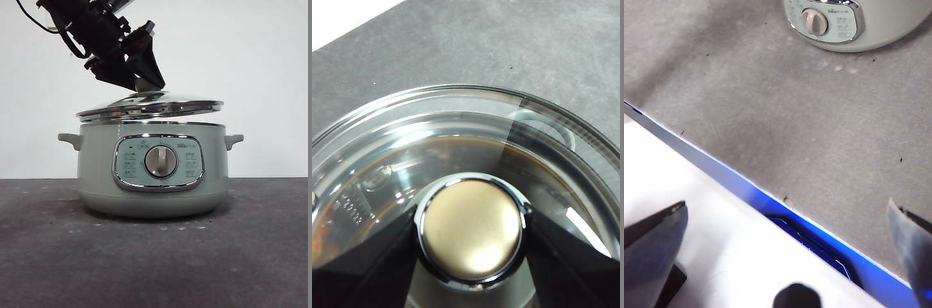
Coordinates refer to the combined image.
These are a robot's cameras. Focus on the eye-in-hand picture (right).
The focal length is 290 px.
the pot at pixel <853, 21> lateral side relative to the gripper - Right
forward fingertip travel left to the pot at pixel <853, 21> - 11.3 in
